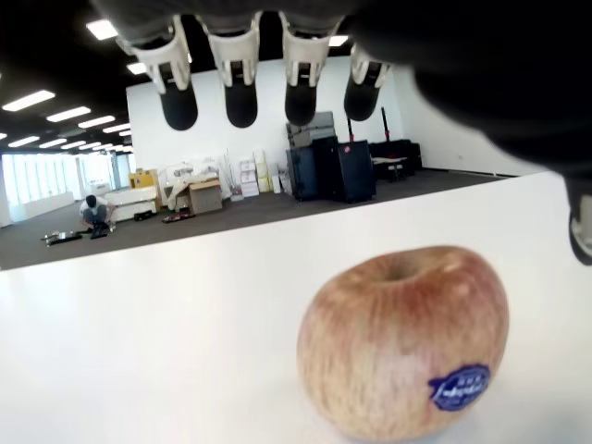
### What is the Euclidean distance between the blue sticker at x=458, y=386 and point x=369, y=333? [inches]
1.3 inches

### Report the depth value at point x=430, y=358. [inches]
4.0 inches

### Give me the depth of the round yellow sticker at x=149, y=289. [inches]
This photo doesn't show any round yellow sticker.

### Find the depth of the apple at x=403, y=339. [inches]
4.1 inches

